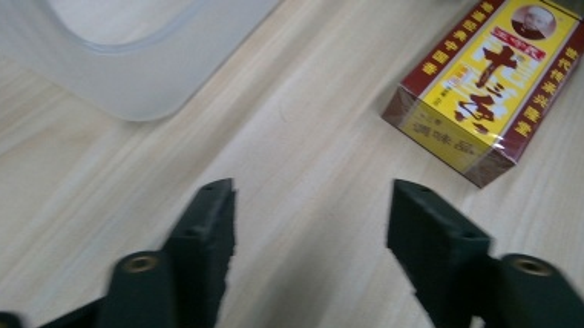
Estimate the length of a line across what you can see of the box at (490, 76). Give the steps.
True span ≈ 5.6 cm
Edge pixels: (439, 45), (547, 112)
Apparent span = √((547 - 439)² + (112 - 45)²) = 127 px
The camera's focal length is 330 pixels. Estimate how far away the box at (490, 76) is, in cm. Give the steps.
Distance from the camera = focal length × true span / apparent span = 330 × 5.6 / 127 = 14.6 cm
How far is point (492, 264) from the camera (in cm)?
6.7
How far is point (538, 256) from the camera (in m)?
0.14
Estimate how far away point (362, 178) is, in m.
0.15
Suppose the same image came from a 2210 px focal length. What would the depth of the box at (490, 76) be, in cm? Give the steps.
Distance from the camera = focal length × true span / apparent span = 2210 × 5.6 / 127 = 97.4 cm
